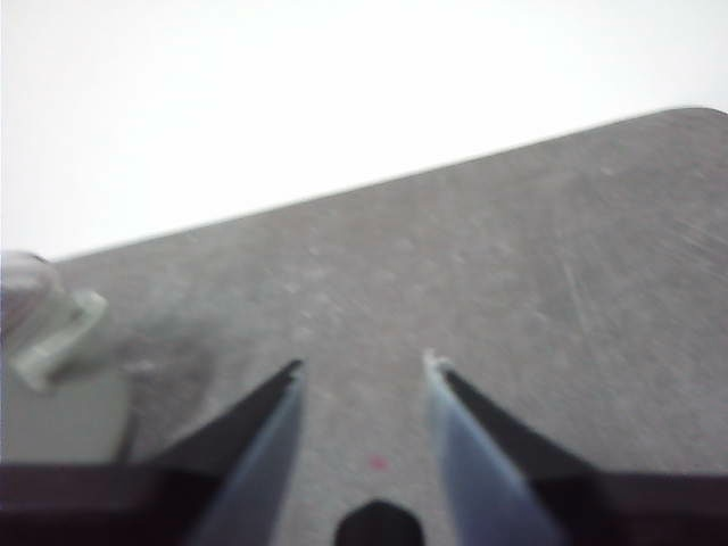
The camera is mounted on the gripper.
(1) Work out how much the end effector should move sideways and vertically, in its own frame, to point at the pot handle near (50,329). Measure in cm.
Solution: 20.1 left, 7.8 down
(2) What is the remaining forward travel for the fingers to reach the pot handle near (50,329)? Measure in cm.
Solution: 17.2
